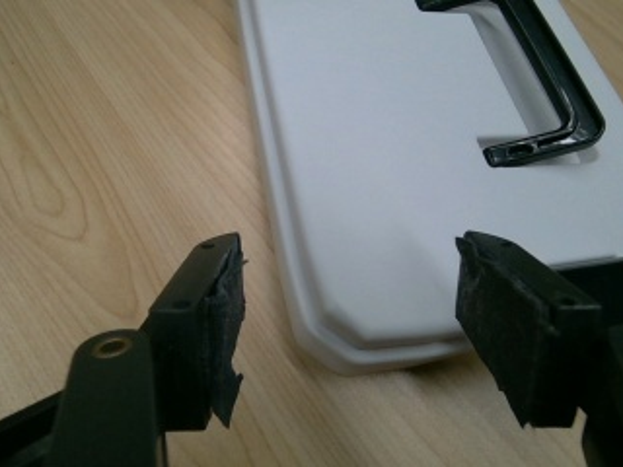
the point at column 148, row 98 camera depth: 0.190 meters
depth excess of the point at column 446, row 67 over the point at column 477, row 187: 0.028 meters
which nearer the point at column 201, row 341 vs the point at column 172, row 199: The point at column 201, row 341
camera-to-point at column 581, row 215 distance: 0.168 meters
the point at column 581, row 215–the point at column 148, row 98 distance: 0.190 meters
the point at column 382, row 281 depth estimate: 0.140 meters
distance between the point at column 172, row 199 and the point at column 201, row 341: 0.110 meters
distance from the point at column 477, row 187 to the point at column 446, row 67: 0.065 meters
